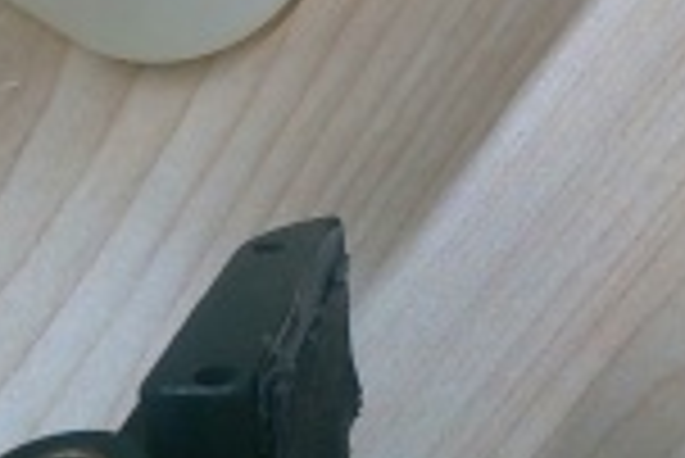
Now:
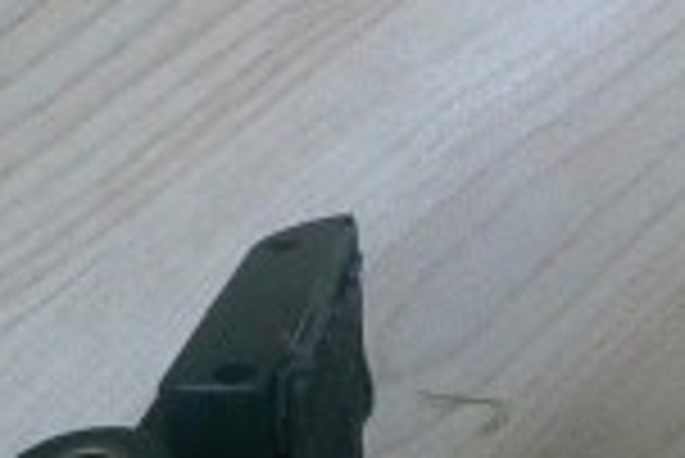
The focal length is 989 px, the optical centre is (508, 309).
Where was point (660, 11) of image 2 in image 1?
out of view
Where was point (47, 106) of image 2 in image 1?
out of view
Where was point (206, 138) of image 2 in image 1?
out of view
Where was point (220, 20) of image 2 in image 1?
out of view
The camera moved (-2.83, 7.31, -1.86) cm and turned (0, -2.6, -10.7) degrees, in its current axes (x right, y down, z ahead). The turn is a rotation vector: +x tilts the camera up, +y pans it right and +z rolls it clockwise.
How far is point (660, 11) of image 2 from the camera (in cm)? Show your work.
Match in image 1: out of view, so can't triangulate
Depth: about 16.1 cm
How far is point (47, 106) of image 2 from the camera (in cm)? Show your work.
Match in image 1: out of view, so can't triangulate
Depth: about 16.1 cm
